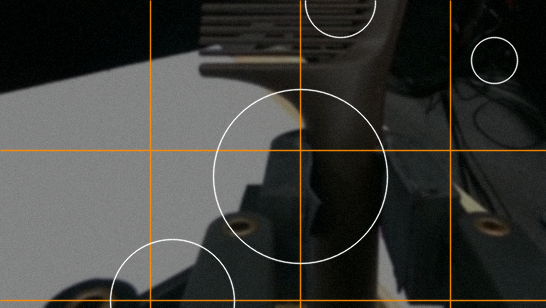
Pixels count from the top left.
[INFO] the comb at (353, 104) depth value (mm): 79
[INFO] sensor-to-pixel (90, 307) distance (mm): 59
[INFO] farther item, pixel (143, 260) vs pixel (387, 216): pixel (143, 260)
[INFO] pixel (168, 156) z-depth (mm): 334
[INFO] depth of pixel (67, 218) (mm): 286
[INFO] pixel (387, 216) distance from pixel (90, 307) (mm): 57
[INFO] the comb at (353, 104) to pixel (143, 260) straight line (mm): 227
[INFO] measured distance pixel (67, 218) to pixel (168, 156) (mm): 83
